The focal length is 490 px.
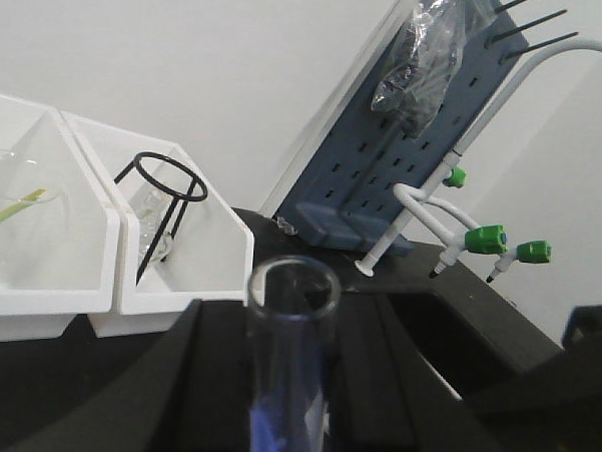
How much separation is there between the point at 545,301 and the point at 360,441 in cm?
148.9

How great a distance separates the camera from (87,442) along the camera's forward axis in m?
0.064

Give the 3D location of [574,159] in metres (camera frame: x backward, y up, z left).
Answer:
(-1.357, 0.179, -0.735)

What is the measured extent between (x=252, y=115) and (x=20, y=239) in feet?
1.373

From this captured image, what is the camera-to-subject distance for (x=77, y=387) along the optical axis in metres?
0.394

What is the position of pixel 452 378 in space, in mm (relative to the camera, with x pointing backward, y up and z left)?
(-1091, -326, -323)

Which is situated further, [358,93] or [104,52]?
[358,93]

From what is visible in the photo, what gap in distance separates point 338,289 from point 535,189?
1.475m

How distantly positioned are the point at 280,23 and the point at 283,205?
33.9cm

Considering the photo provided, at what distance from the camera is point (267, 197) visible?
0.901 m

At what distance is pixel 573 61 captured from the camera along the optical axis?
50.25 inches

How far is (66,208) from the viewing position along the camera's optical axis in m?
0.408

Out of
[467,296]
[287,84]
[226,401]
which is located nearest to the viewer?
[226,401]

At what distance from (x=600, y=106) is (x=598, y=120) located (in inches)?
1.47

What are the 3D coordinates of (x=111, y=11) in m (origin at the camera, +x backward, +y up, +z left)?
(-0.543, 0.240, 0.211)

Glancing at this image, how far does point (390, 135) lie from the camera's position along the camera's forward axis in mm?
934

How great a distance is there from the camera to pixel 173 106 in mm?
665

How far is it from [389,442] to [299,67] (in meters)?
0.731

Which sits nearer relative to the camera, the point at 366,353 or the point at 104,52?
the point at 366,353

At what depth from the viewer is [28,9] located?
1.616 ft

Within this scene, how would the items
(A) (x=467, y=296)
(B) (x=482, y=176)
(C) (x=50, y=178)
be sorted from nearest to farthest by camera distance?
(C) (x=50, y=178) < (A) (x=467, y=296) < (B) (x=482, y=176)

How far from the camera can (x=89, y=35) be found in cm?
54.4

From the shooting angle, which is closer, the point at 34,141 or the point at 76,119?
the point at 34,141
